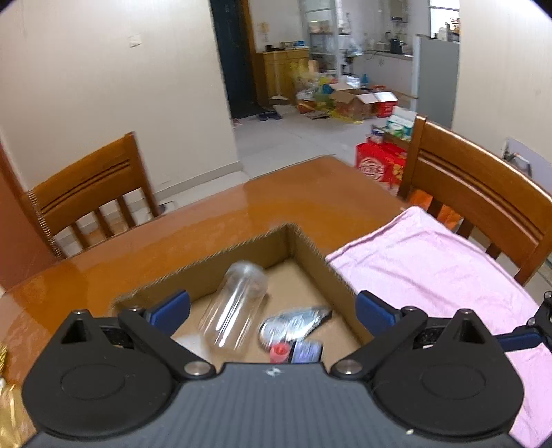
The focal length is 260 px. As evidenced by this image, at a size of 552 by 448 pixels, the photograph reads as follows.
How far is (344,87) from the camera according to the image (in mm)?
2812

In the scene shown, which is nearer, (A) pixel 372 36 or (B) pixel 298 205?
(B) pixel 298 205

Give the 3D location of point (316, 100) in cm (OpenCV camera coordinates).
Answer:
(57.4, -174.2, 306.2)

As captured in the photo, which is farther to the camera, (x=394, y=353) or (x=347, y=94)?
(x=347, y=94)

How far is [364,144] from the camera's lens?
62.35 inches

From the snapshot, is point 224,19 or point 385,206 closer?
point 385,206

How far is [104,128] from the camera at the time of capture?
1.395 m

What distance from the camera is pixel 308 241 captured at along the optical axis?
0.287m

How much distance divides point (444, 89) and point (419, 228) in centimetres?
171.6

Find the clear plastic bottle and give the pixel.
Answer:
(236,303)

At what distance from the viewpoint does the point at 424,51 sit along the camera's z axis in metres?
1.307

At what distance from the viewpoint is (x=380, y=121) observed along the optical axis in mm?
2717

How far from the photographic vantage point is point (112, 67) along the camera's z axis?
117.2 centimetres

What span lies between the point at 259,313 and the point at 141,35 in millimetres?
1826

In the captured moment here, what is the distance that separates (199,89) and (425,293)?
184.9 centimetres

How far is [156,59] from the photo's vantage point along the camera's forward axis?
4.260 ft

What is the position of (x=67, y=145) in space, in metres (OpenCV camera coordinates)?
(-1.446, -0.608, 1.295)

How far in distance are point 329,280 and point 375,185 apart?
0.966 feet
